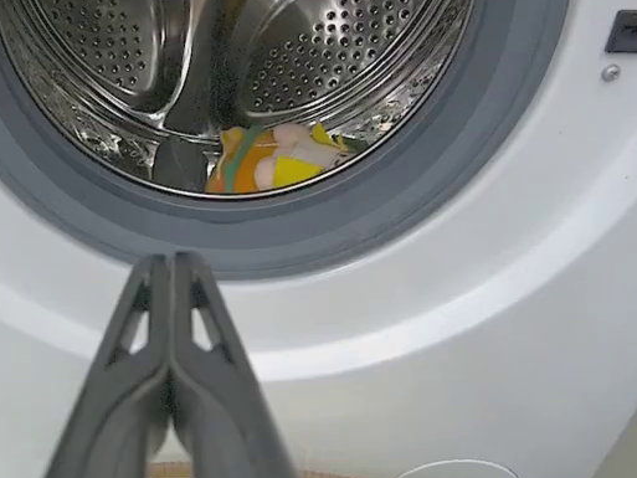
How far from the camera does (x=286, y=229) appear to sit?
0.423m

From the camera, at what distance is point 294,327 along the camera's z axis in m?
0.447

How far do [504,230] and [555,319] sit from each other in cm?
7.3

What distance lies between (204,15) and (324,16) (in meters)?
0.124

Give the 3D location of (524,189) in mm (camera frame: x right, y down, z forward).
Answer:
(120, -30, 400)

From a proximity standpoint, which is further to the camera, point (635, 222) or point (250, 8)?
point (250, 8)

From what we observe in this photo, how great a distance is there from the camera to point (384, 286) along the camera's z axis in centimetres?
43.4

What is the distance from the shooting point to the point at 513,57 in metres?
0.348

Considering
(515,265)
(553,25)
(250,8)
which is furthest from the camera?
(250,8)

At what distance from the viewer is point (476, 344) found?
446 millimetres

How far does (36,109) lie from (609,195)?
367 mm

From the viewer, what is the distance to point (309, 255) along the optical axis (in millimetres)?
410

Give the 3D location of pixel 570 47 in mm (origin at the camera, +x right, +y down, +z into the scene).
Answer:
(129, -101, 352)

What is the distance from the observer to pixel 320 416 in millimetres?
480

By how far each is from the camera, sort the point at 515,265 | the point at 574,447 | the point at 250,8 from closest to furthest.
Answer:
the point at 515,265
the point at 574,447
the point at 250,8

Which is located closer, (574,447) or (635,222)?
(635,222)

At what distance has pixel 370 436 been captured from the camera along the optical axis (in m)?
0.499

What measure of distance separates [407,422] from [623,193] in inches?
8.79

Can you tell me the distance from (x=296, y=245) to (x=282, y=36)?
0.323m

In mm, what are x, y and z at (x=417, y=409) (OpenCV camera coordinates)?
(71, 129, 482)

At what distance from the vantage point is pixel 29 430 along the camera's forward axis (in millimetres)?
467

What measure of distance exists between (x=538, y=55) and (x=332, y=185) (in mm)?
161

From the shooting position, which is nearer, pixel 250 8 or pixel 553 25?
pixel 553 25
